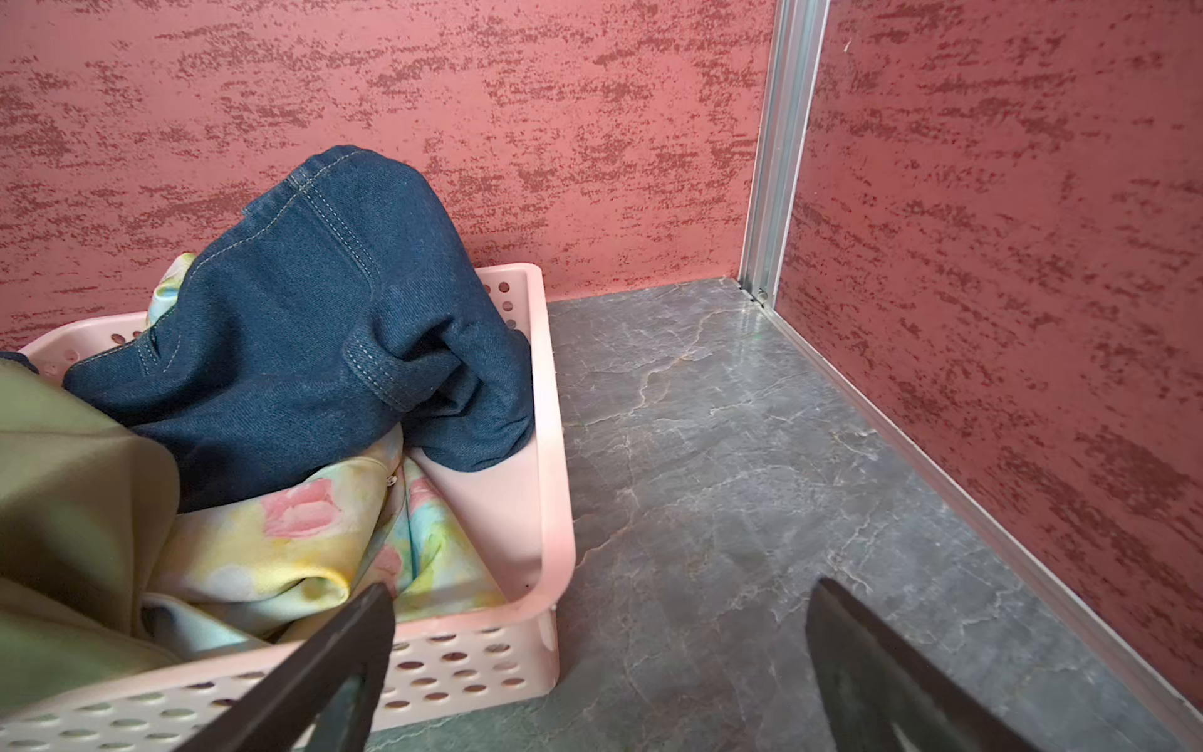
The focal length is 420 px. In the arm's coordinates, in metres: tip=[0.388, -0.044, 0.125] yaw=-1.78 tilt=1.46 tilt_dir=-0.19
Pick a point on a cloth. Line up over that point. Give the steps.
Cloth: pixel (332, 330)
Going straight down, the gripper lands: below the image
Error right in the image ≈ -0.173 m
Error up in the image ≈ 0.185 m
Image right, in the arm's axes = (cos(yaw), sin(yaw)) = (cos(-1.78), sin(-1.78)) = (-0.208, -0.978)
Image up, in the arm's axes = (-sin(yaw), cos(yaw)) = (0.978, -0.208)
Move = error right · image right + error up · image up = -0.173 · (-0.208, -0.978) + 0.185 · (0.978, -0.208) = (0.217, 0.131) m
Target = tip + move = (0.388, -0.044) + (0.217, 0.131) = (0.605, 0.087) m
Length of the move = √(0.217² + 0.131²) = 0.253 m
Lined up to begin with (within 0.02 m)? 0.253 ≥ 0.02, so no
